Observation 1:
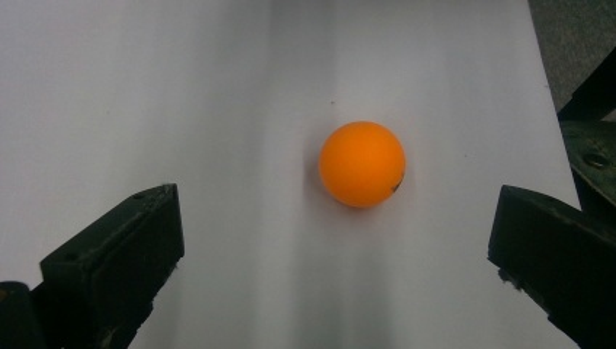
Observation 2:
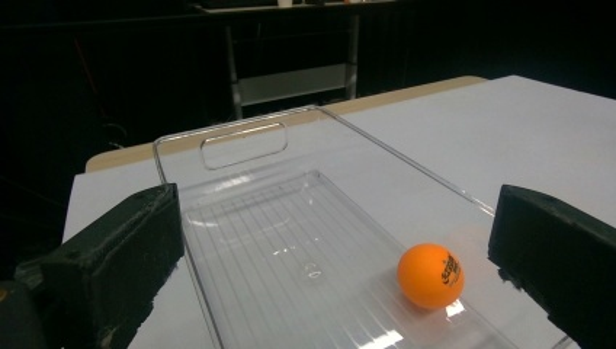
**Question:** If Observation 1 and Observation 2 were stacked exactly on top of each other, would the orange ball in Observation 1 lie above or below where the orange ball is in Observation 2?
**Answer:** above

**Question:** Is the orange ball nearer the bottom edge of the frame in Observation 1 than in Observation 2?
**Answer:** no

